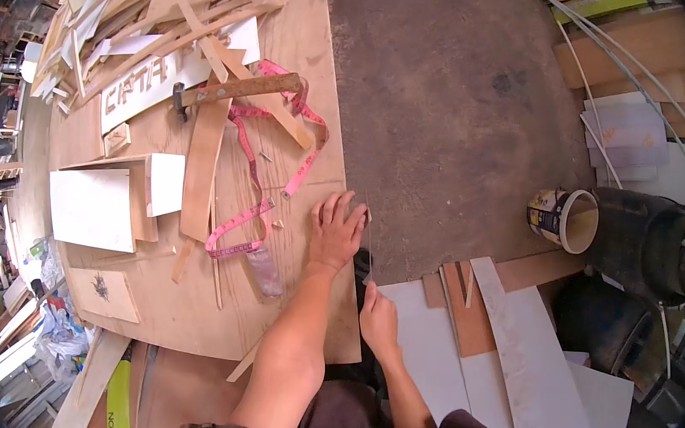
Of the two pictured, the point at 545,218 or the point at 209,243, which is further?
the point at 545,218

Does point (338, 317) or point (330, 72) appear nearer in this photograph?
point (330, 72)

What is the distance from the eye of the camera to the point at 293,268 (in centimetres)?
52.7

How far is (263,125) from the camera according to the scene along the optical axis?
48.6 cm

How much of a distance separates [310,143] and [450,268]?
1107mm

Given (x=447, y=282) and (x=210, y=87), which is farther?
(x=447, y=282)

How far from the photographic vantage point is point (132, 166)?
1.441ft

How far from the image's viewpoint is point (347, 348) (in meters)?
0.545

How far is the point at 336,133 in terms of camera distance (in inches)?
19.21

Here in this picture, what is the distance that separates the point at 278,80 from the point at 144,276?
60.9cm

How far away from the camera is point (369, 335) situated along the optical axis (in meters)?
0.421

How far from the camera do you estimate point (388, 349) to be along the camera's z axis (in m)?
0.398

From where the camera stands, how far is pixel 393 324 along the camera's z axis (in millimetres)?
443

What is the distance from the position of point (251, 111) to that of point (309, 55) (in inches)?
6.60

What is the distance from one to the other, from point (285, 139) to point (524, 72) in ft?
5.092

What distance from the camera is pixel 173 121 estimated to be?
1.577 ft

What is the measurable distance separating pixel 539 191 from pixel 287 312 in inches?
58.25

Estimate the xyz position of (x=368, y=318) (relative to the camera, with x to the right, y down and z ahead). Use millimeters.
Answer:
(45, 185, 434)

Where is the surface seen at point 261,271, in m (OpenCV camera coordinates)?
(-0.164, 0.117, 0.502)

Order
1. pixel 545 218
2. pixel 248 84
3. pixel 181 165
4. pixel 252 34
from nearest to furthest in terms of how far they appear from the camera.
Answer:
pixel 248 84 < pixel 252 34 < pixel 181 165 < pixel 545 218

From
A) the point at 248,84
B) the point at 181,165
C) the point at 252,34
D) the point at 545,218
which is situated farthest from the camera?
the point at 545,218

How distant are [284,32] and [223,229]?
44.6cm

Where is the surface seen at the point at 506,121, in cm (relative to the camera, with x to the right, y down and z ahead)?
(92.4, -51.9, 118.1)
